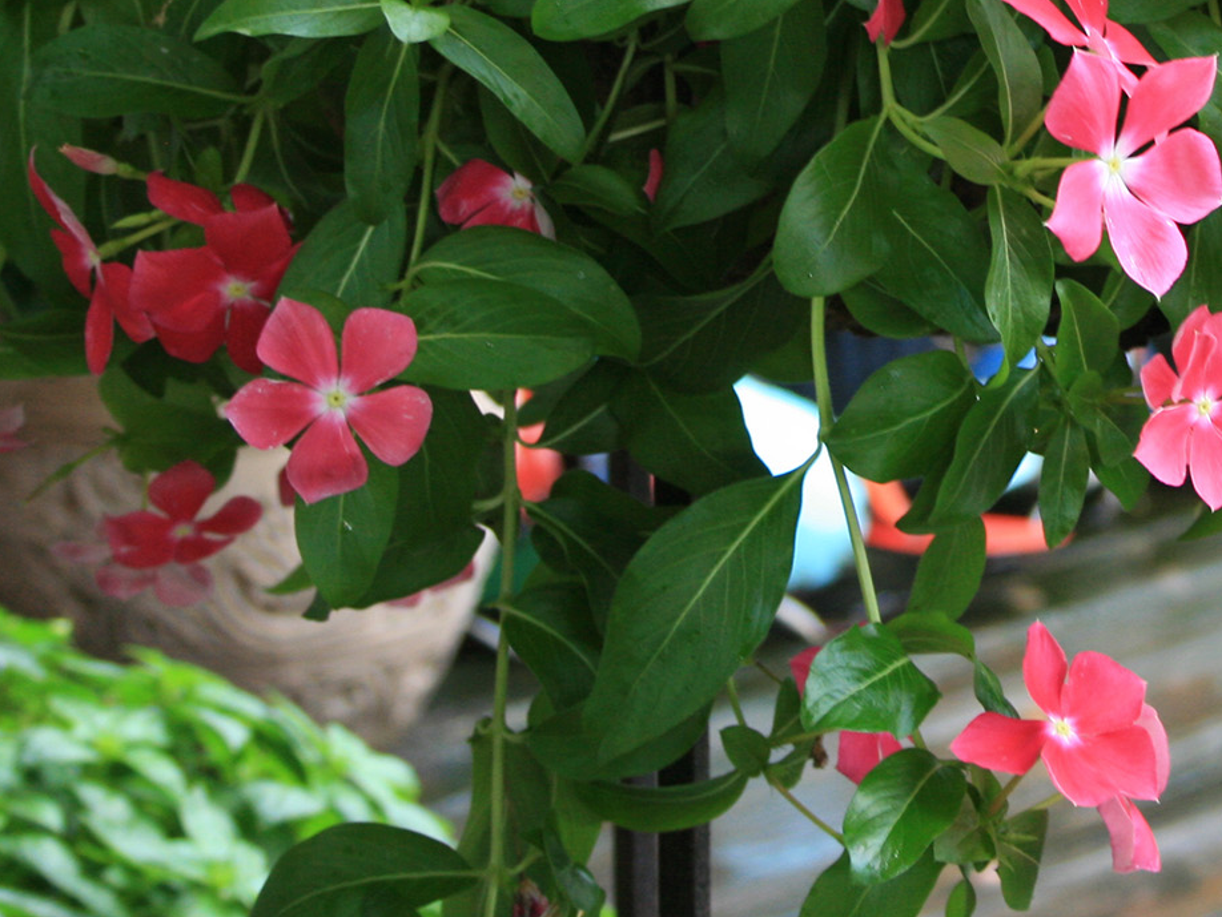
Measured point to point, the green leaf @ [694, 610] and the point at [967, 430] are 0.067m apart.
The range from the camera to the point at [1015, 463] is 0.742m.
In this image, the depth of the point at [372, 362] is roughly 0.719m.
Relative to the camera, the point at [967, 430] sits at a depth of 0.728m.
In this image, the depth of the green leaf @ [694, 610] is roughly 0.714m.
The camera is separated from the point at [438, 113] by 0.746m.
